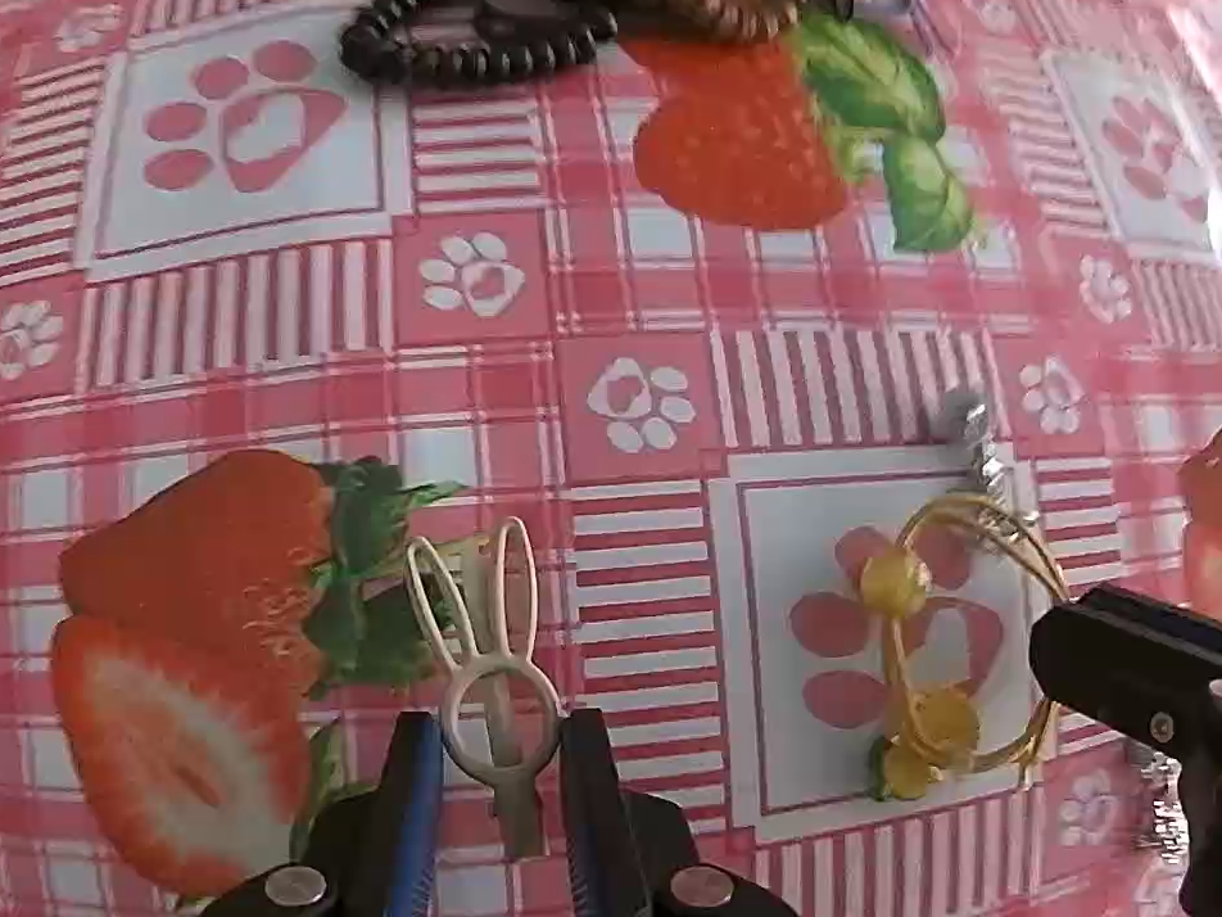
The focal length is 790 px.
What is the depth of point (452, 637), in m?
0.139
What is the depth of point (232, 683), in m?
0.137
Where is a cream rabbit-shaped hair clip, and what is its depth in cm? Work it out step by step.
Location: (490, 653)
Endpoints: (468, 557), (524, 857)
Apparent span = √((524 - 468)² + (857 - 557)²) = 305 px
Physical span ≈ 5.3 cm
Distance from the camera = focal length × physical span / apparent span = 790 × 5.3 / 305 = 13.7 cm
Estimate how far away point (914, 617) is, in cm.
13.9
